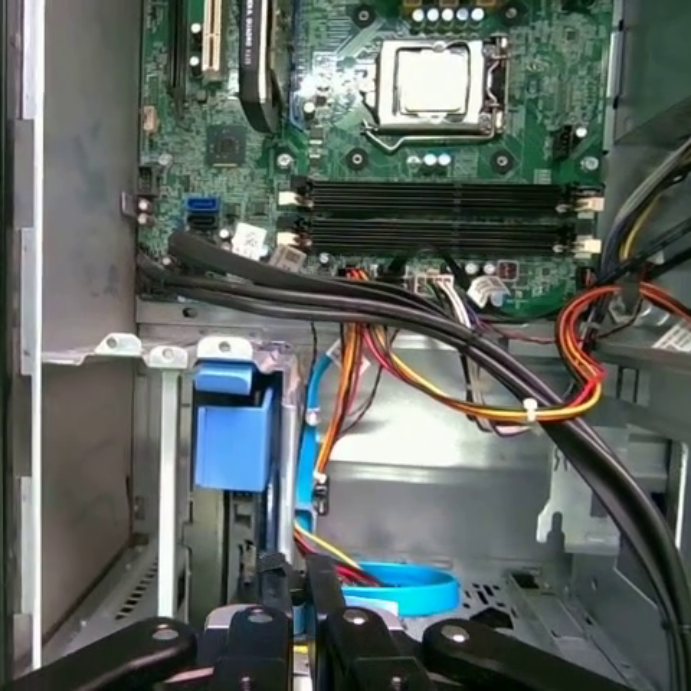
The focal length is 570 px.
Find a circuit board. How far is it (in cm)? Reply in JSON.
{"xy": [199, 147], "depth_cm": 31.4}
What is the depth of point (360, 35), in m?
0.301
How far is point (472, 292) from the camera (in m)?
0.290
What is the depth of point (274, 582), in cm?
14.8
